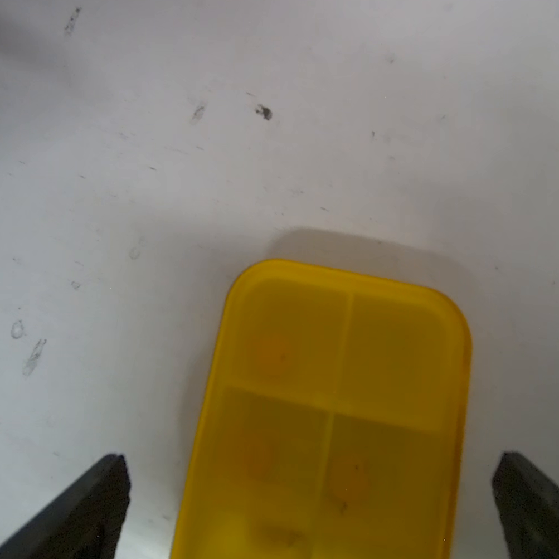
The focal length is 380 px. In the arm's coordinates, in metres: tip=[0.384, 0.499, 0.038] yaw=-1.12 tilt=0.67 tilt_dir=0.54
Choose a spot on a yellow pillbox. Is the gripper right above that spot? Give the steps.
Yellow pillbox: pixel (343, 370)
Going straight down, the gripper lands at: (315, 467)
Error right in the image ≈ 0.008 m
Error up in the image ≈ 0.023 m
Image right, in the arm's axes = (cos(yaw), sin(yaw)) = (cos(-1.12), sin(-1.12)) = (0.436, -0.900)
Image up, in the arm's axes = (-sin(yaw), cos(yaw)) = (0.900, 0.436)
Move = error right * image right + error up * image up = 0.008 * (0.436, -0.900) + 0.023 * (0.900, 0.436) = (0.024, 0.003) m
Target = tip + move = (0.384, 0.499) + (0.024, 0.003) = (0.408, 0.502) m
Distance to move = sqrt(0.024^2 + 0.003^2) = 0.024 m
Lined up (within 0.02 m)? 0.024 >= 0.02, so no
